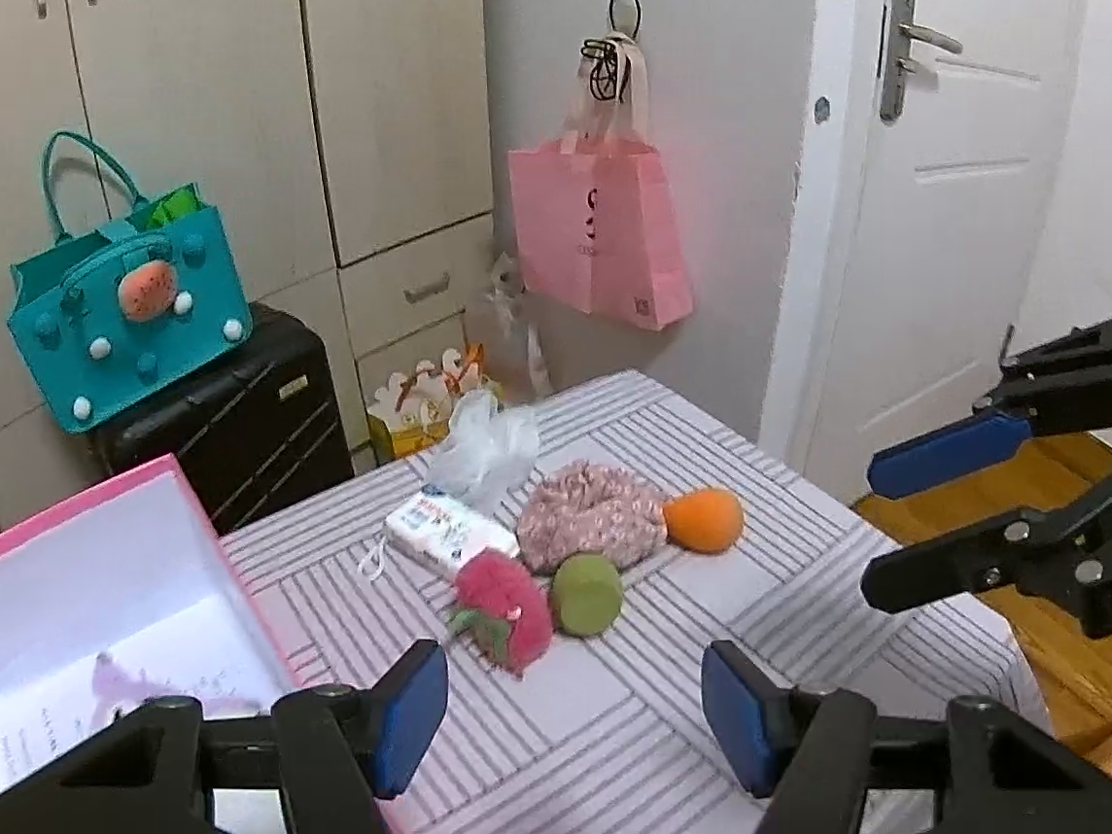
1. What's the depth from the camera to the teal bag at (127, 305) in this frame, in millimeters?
721
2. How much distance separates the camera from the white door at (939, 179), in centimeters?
99.9
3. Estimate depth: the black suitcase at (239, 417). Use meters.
0.902
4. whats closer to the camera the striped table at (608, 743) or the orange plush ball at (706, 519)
striped table
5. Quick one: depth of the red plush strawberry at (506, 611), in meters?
0.371
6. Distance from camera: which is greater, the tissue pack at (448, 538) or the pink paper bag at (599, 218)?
pink paper bag
